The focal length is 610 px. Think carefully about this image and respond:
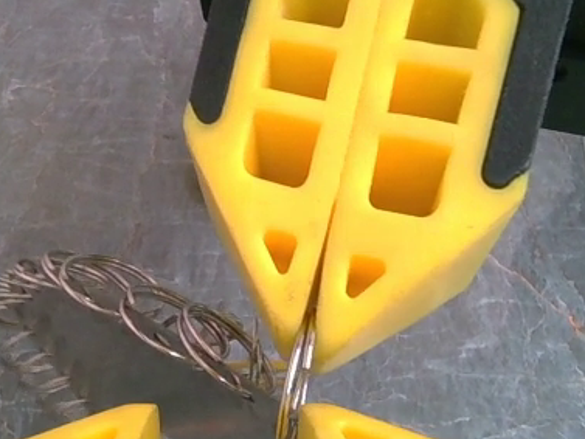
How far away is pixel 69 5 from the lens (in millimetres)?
414

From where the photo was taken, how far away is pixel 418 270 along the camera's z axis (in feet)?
0.281

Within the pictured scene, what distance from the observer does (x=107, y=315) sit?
25.1 cm

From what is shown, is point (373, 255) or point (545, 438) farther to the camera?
point (545, 438)

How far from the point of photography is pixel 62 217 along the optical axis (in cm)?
28.6

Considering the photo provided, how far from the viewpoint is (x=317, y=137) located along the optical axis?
0.293 feet

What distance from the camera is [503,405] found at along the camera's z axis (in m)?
0.257

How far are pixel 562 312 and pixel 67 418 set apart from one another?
0.221m

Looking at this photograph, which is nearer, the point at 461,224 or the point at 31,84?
the point at 461,224

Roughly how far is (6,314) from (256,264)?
200mm

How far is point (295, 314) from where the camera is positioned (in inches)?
3.41

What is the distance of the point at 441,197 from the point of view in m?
0.087

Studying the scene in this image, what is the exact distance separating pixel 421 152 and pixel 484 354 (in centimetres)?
20.4

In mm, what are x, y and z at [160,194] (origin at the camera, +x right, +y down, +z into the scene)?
(-67, -13, 306)

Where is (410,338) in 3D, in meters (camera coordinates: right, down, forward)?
(0.050, 0.051, 0.271)

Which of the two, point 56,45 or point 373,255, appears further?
point 56,45

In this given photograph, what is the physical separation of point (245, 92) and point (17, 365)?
7.54 inches

